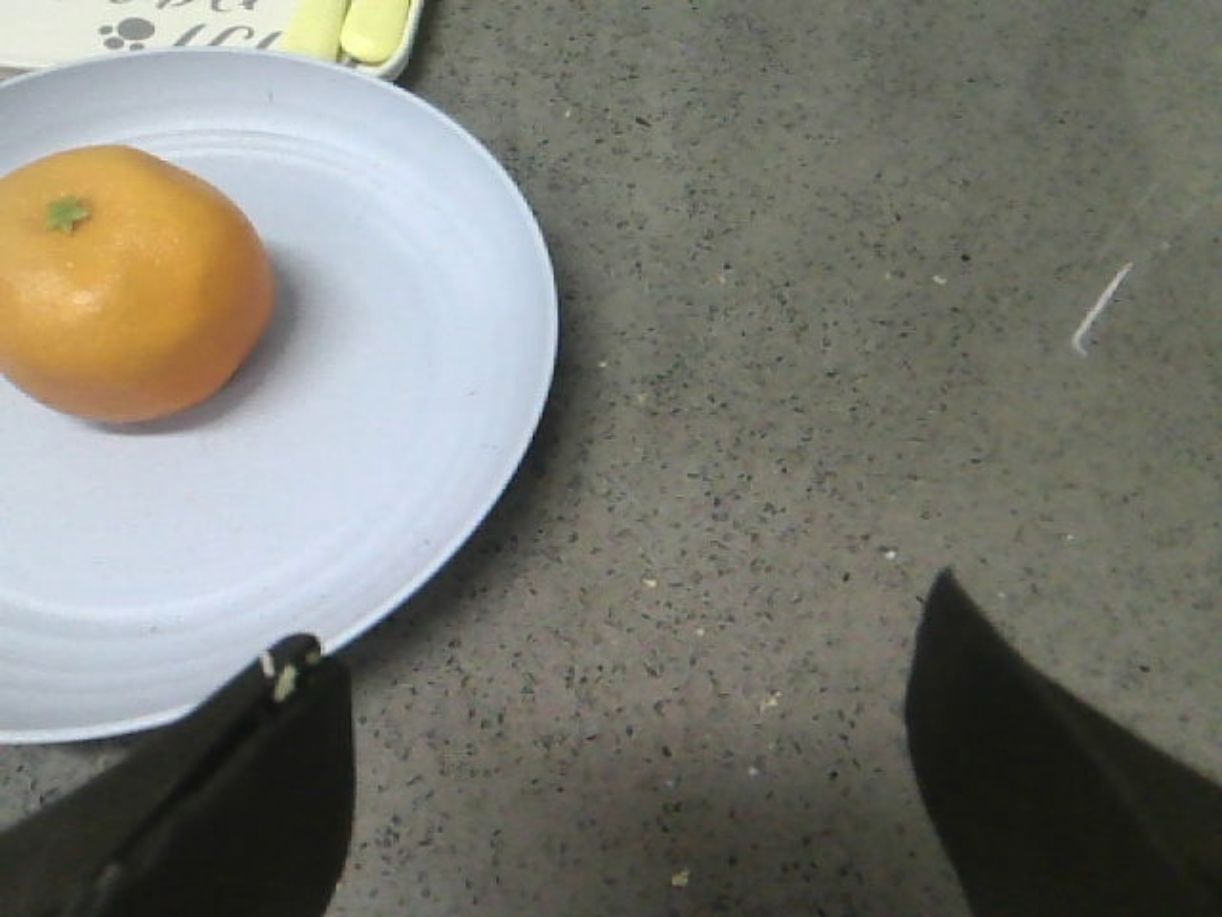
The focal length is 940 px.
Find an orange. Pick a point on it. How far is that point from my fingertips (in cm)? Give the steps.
Where the fingertips would meet: at (629, 694), depth ≈ 11.7 cm
Orange: at (138, 287), depth ≈ 23.7 cm
Ahead = object depth - fingertip depth = 23.7 - 11.7 = 12.0 cm
Right of the fingertips ≈ -12.0 cm
Down from the fingertips ≈ -6.9 cm
Total distance = √(ahead² + right² + down²) = √(12.0² + (-12.0)² + (-6.9)²) = 18.3 cm
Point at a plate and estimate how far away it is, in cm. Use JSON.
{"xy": [235, 524], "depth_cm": 25.9}
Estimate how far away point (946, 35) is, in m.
0.385
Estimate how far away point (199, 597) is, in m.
0.247
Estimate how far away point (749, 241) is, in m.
0.322
